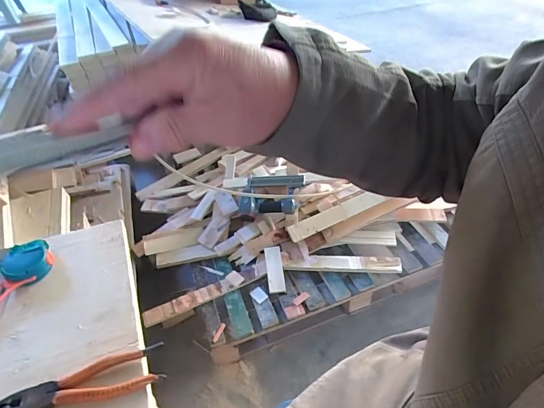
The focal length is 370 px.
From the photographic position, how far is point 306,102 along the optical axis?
0.247 metres

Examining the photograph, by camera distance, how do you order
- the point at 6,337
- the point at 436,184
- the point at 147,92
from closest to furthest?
1. the point at 147,92
2. the point at 436,184
3. the point at 6,337

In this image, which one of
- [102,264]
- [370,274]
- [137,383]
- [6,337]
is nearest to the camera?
[137,383]

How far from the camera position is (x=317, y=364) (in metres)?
1.033

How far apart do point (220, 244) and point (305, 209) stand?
0.308 m

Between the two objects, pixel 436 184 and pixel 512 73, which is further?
pixel 436 184

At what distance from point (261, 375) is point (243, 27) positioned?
1722mm

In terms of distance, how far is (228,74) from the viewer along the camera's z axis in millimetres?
218

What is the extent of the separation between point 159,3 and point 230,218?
1.537 metres

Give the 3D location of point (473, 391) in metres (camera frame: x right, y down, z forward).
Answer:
(0.122, 0.114, 0.223)

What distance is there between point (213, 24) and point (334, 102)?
192.3cm

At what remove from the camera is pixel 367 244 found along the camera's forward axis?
1.243 metres

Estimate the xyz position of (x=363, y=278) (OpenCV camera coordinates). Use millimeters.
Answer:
(283, 230, 1133)

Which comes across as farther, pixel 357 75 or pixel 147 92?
pixel 357 75

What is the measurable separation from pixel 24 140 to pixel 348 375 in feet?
3.558

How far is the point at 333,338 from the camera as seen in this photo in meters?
1.087

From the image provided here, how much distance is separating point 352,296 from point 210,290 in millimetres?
430

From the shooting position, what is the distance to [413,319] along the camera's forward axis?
3.531ft

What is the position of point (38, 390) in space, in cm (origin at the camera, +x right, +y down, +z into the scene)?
(-28.0, 22.4, 44.6)

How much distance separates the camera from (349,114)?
272 millimetres

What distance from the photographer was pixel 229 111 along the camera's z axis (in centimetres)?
22.6

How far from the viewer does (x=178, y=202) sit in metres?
1.350

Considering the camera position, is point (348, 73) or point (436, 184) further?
point (436, 184)
